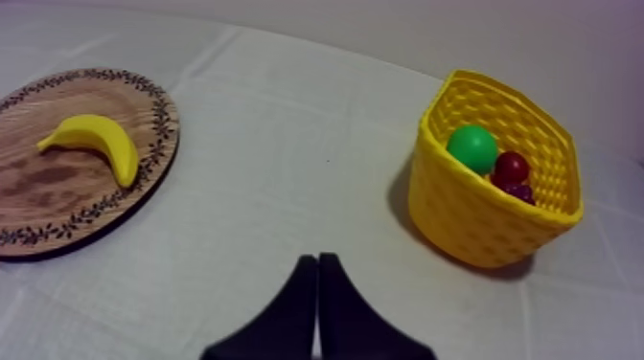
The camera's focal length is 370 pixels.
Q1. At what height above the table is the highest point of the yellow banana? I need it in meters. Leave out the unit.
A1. 0.033

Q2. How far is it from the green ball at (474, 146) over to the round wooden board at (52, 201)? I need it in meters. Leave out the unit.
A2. 0.445

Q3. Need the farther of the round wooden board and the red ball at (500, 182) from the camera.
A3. red ball

